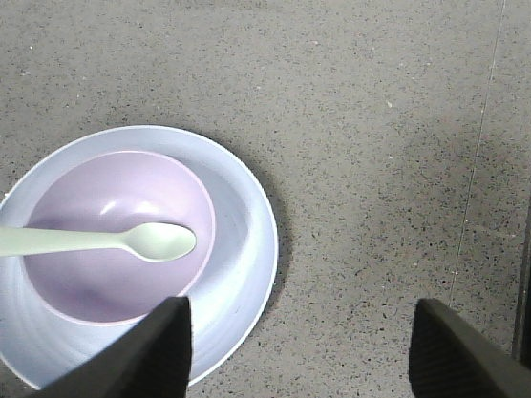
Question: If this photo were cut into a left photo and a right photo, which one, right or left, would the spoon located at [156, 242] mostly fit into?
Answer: left

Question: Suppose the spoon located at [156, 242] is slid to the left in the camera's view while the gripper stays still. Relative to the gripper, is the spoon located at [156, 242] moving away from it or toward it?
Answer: away from it

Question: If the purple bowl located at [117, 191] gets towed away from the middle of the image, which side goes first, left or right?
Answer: left

